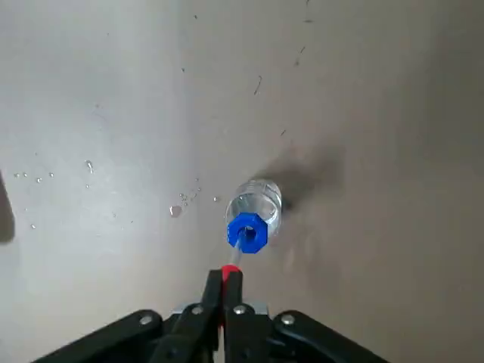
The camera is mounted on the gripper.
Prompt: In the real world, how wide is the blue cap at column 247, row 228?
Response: Around 3.4 centimetres, I'd say.

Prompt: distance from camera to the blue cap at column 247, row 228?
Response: Approximately 25.4 centimetres.

